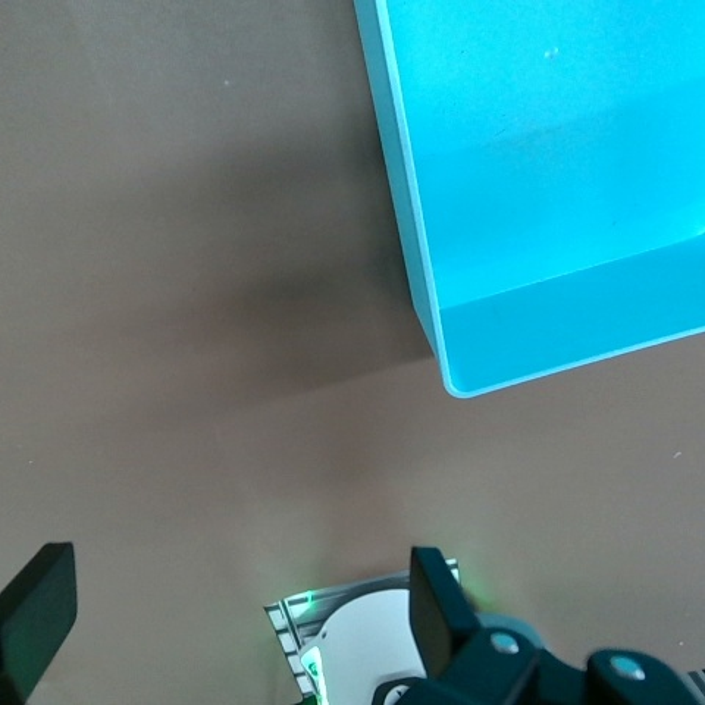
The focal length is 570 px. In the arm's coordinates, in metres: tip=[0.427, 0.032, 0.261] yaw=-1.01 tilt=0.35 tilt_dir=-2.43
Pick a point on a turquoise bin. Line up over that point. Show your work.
Turquoise bin: pixel (567, 138)
Where the gripper would land: (244, 274)
Error right in the picture ≈ 0.217 m
Error up in the picture ≈ 0.087 m
Picture right, in the arm's axes = (cos(yaw), sin(yaw)) = (cos(-1.01), sin(-1.01)) = (0.532, -0.847)
Picture up, in the arm's axes = (-sin(yaw), cos(yaw)) = (0.847, 0.532)
Move = error right × picture right + error up × picture up = 0.217 × (0.532, -0.847) + 0.087 × (0.847, 0.532) = (0.189, -0.138) m
Target = tip + move = (0.427, 0.032) + (0.189, -0.138) = (0.616, -0.106) m
Distance to move = √(0.189² + (-0.138)²) = 0.234 m
Lined up already (within 0.02 m)? 0.234 ≥ 0.02, so no
